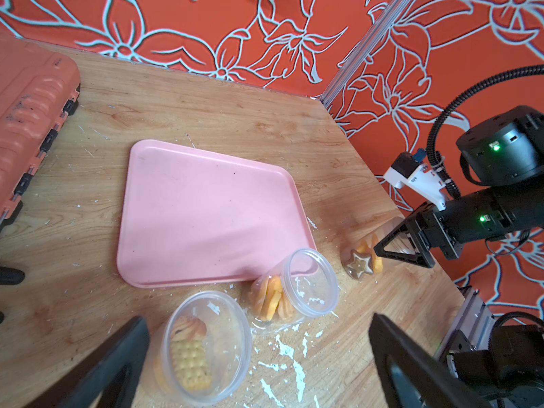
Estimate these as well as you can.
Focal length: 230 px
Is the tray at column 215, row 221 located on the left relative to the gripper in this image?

Yep.

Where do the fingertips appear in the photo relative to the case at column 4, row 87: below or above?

Below.

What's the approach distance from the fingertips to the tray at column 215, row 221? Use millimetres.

240 mm.

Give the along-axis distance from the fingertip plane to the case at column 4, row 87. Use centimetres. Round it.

22 cm.

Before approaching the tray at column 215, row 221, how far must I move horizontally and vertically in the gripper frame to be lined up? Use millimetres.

Left 64 mm, down 104 mm.

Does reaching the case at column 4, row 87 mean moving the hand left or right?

Left.

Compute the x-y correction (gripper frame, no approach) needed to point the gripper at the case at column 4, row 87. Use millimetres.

Left 280 mm, up 76 mm.

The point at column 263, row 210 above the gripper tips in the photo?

Yep.

